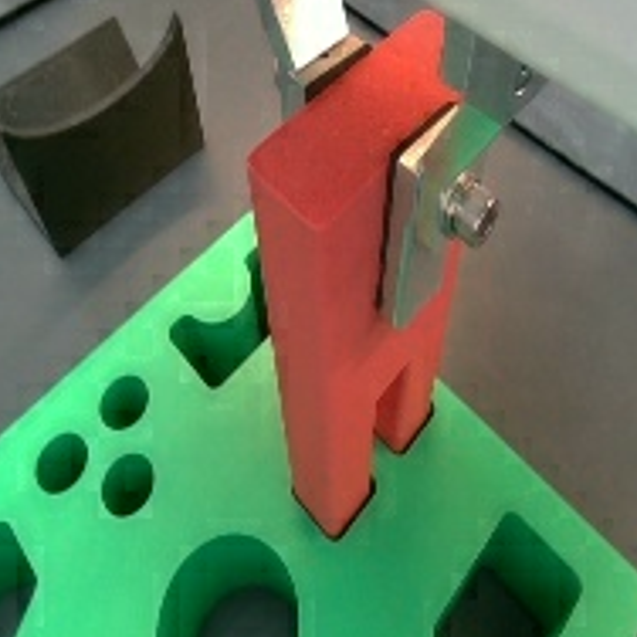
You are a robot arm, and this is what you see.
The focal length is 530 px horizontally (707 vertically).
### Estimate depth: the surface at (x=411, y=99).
About 12.7 centimeters.

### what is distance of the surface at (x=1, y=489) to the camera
About 22.2 centimeters.

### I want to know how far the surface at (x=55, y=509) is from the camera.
About 21.6 centimeters.

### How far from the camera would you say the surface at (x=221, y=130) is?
About 40.9 centimeters.

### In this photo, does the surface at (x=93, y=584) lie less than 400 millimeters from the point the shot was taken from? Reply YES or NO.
YES.

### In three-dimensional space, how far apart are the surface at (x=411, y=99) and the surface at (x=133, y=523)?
About 16.3 centimeters.

